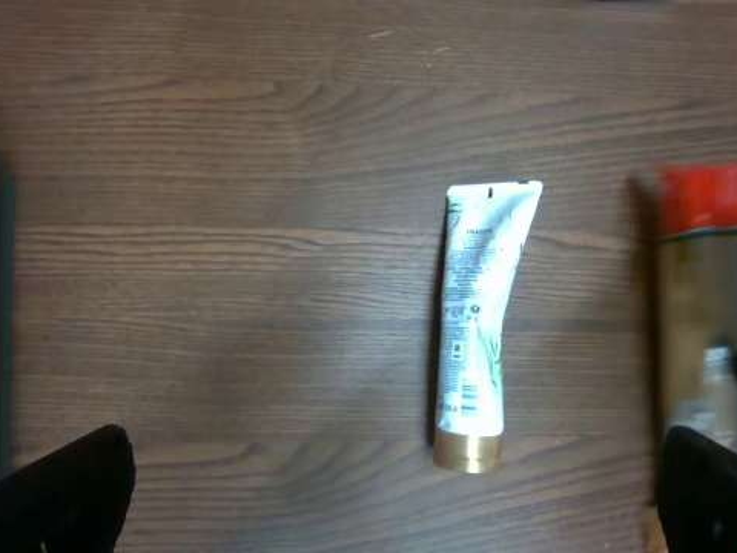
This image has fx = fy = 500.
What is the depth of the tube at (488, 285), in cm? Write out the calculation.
Real size ≈ 20.8 cm
Edges: (478, 473), (494, 184)
Size in the image = √((494 - 478)² + (473 - 184)²) = 289 px
Distance = focal length × real size / size in the image = 500 × 20.8 / 289 = 36.0 cm
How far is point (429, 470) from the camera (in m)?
0.378
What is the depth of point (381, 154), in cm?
40.4
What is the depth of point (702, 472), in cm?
7.6
